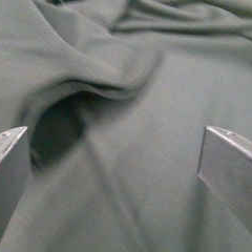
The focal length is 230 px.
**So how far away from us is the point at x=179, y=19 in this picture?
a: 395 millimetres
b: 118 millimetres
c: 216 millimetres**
c: 216 millimetres

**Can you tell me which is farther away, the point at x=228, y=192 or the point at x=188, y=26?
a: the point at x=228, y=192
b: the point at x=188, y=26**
b: the point at x=188, y=26

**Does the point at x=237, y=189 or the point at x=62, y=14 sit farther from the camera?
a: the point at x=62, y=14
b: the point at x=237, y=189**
a: the point at x=62, y=14

